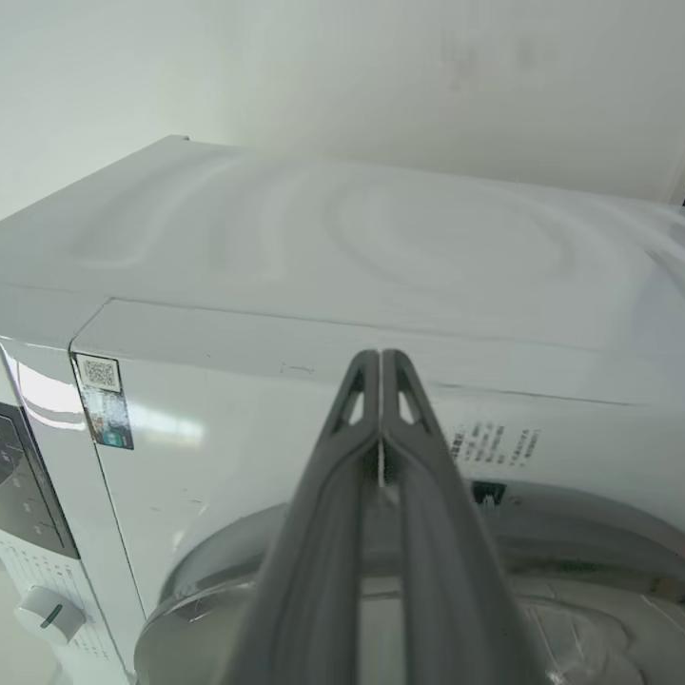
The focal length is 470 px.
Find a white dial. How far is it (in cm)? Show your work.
Position in the image: (49, 616)
Edges: (22, 598), (75, 633)
Span in pixels = √((75 - 22)² + (633 - 598)²) = 64 px
True span ≈ 5.5 cm
Depth = focal length · true span / span in pixels = 470 · 5.5 / 64 = 40.4 cm
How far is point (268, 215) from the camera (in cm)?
42.9
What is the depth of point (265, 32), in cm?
67.1
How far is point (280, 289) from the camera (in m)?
0.31
